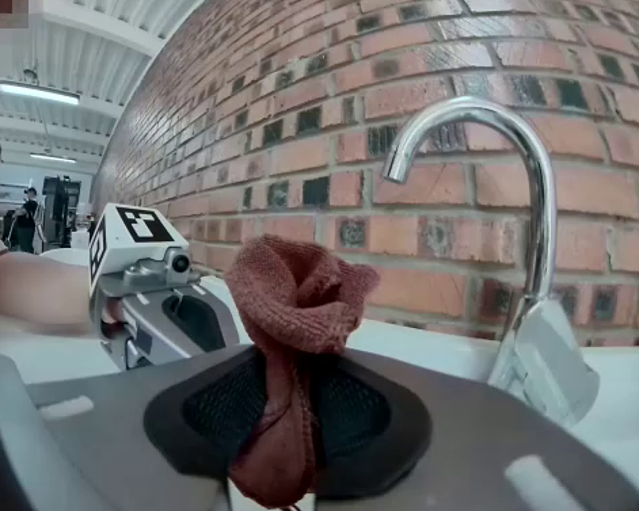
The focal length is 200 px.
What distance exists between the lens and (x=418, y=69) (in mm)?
211

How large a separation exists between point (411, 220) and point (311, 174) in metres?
0.16

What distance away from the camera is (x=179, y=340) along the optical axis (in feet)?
0.36

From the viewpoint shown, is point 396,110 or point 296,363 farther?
point 396,110

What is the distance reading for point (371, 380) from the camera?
0.07 metres

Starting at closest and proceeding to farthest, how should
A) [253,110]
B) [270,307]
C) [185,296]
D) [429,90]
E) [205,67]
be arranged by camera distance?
[270,307], [185,296], [429,90], [253,110], [205,67]

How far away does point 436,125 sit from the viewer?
0.14 m

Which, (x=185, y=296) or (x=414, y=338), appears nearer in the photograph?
(x=185, y=296)

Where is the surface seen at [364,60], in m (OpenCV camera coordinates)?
(0.080, -0.305, 0.246)

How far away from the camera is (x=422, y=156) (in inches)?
8.81

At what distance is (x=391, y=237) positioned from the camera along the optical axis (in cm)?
24.7

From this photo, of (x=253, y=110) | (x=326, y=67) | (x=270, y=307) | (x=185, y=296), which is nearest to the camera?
(x=270, y=307)

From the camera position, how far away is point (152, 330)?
0.11 metres

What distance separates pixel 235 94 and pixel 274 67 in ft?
0.43

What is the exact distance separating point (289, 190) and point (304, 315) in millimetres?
279

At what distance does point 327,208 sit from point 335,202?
1.4cm

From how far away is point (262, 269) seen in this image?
8.4 centimetres

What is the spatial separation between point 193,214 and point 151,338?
454mm

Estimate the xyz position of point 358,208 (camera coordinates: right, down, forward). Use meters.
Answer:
(0.052, -0.062, 0.266)

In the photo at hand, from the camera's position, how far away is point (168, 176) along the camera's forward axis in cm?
57.2

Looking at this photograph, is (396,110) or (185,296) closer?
(185,296)

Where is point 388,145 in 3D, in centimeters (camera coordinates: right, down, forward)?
(9.3, -14.1, 24.3)

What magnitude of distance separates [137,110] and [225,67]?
63.41 inches
